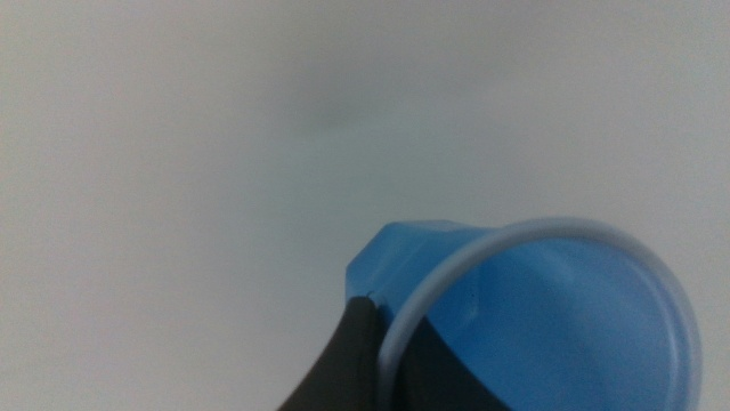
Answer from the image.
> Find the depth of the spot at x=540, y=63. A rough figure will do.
approx. 26 centimeters
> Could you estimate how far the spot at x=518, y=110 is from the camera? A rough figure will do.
approx. 25 centimeters
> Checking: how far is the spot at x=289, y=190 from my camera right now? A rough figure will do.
approx. 24 centimeters
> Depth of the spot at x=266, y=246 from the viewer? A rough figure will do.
approx. 24 centimeters
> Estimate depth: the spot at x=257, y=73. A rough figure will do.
approx. 24 centimeters
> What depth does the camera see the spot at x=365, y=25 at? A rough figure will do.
approx. 24 centimeters
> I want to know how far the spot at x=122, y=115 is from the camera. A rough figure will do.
approx. 23 centimeters
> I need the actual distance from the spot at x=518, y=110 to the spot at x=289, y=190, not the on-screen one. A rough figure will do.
approx. 12 centimeters
